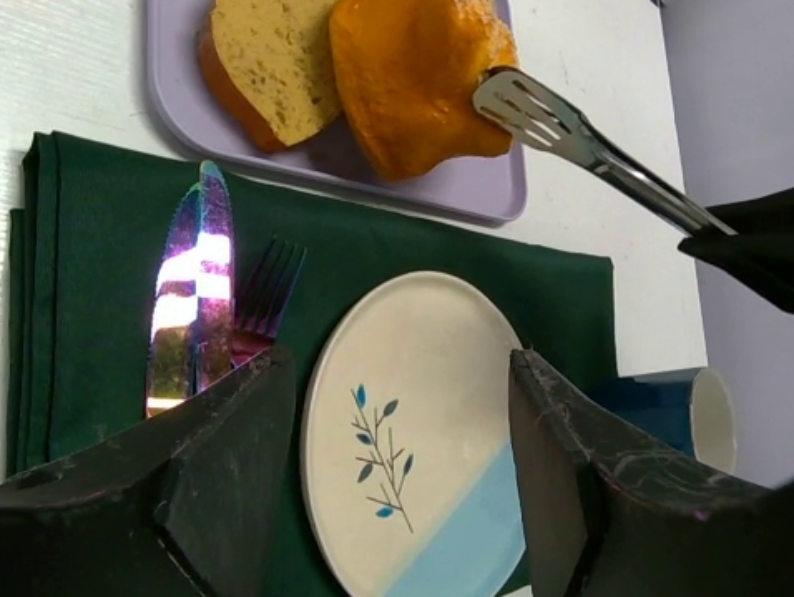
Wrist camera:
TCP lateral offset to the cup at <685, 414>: right: 18 centimeters
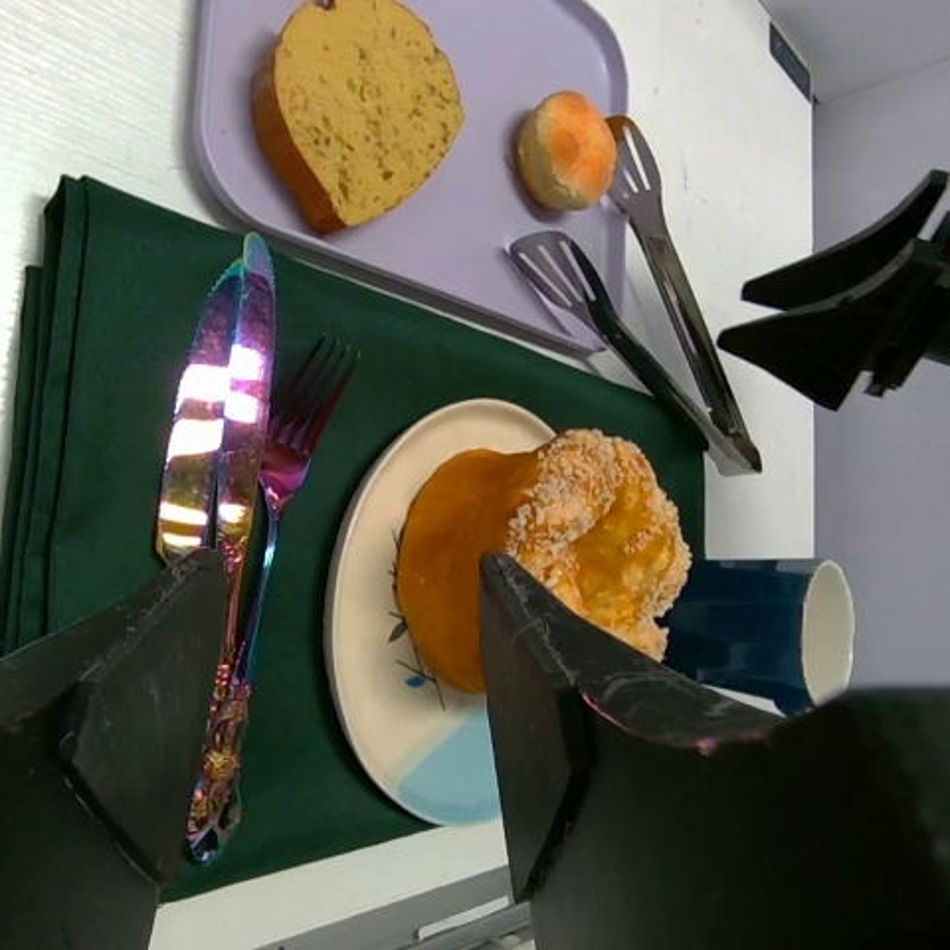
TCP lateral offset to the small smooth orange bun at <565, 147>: right: 11 centimeters
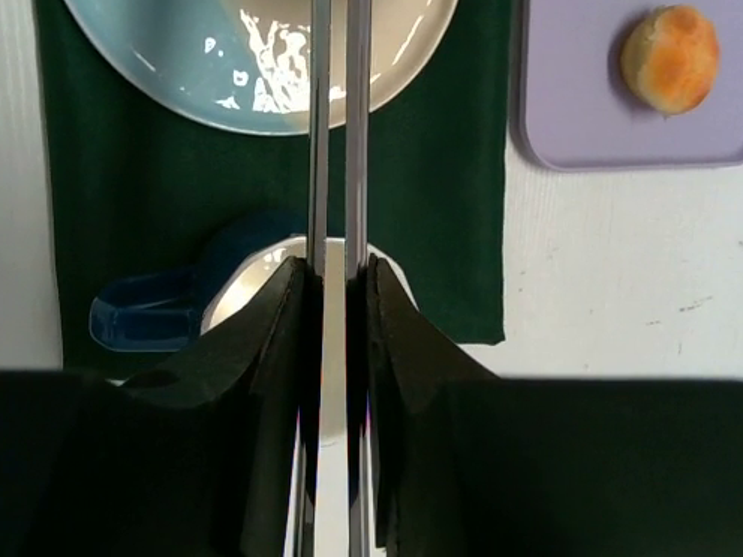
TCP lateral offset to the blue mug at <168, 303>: left: 7 centimeters
